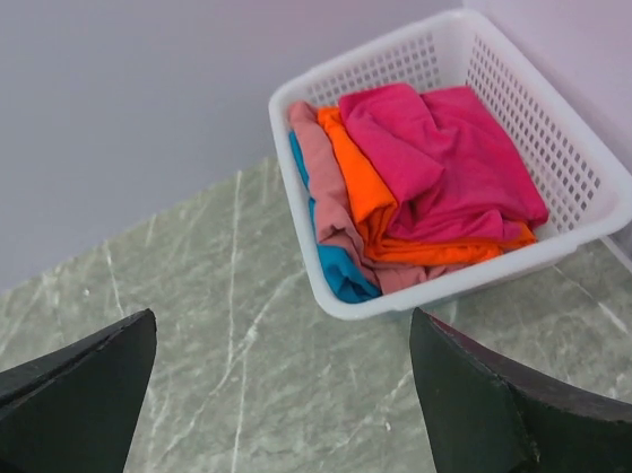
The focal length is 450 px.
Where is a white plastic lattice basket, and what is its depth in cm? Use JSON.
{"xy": [453, 47], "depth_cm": 53.2}
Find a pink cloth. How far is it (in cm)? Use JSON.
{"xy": [453, 172], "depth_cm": 43.1}
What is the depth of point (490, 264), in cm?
34.1
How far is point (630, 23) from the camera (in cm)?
33.3
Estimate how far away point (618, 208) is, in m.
0.330
